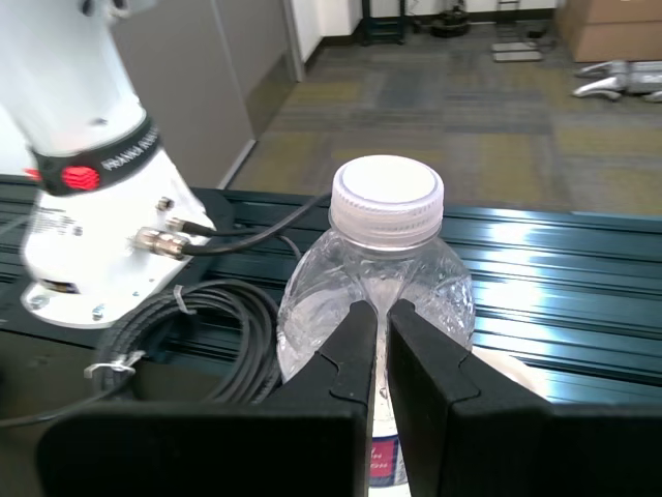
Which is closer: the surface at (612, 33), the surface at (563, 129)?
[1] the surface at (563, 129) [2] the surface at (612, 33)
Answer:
1
